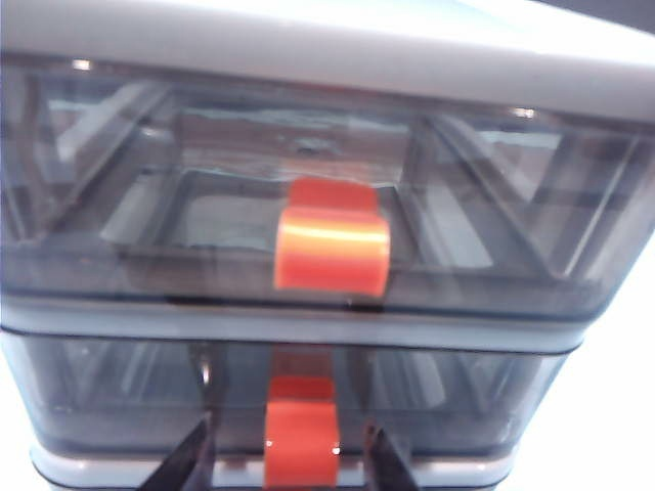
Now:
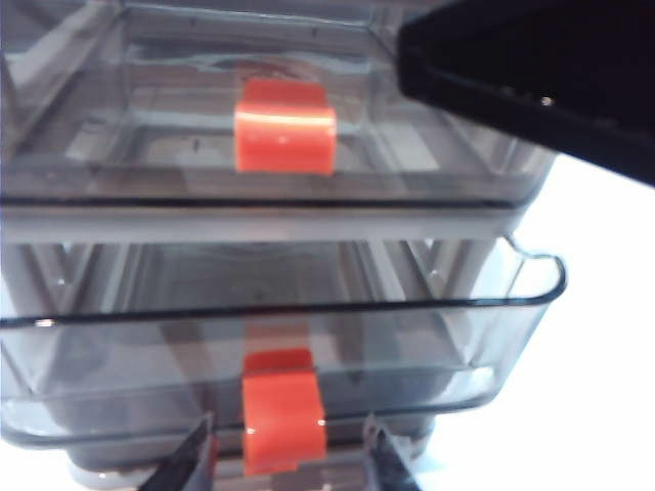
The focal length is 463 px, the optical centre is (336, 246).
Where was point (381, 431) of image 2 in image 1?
on the gripper
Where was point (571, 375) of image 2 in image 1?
[614, 469]
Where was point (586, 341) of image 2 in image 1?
[629, 429]
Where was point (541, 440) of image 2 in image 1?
out of view
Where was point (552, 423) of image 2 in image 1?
out of view
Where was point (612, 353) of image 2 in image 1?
out of view
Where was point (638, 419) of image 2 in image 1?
out of view
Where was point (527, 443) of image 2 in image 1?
out of view
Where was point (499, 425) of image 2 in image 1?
out of view
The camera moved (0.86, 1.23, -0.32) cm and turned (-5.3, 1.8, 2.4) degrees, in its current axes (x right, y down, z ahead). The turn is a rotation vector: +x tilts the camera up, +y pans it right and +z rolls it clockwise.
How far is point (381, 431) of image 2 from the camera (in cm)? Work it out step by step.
Match in image 1: it moves with the camera, so can't triangulate
Estimated depth ~ 8.8 cm
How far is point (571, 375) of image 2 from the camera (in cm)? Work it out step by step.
Match in image 1: (614, 469)
Lens distortion: small
Corrected for the turn = (614, 469) rotated by (5.3, -1.8, -2.4) degrees = (592, 404)
Parallax in y = 404 - 375 = 29 px
Pixels from centre = 404 - 246 = 158 px
Depth = (focal length * move down - pixels from centre * move ahead) / parallax = (463 * 1.23 - 158 * (-0.32)) / 29 = (569.49 - (-50.56)) / 29 = 620.05 / 29 = 21.4 cm
